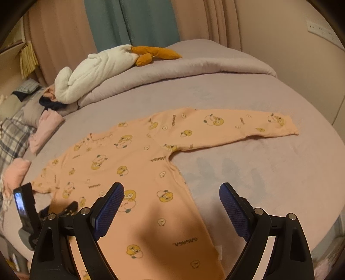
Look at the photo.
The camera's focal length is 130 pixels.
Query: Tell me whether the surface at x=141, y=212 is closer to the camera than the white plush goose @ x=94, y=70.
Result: Yes.
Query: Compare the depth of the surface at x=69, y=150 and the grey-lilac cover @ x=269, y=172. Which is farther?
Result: The surface at x=69, y=150 is further.
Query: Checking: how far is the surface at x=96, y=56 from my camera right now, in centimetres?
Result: I'd estimate 50.0 centimeters.
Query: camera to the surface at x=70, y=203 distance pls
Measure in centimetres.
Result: Estimated at 21.2 centimeters.
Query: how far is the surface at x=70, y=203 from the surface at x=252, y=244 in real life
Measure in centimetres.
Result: ~32.1 centimeters
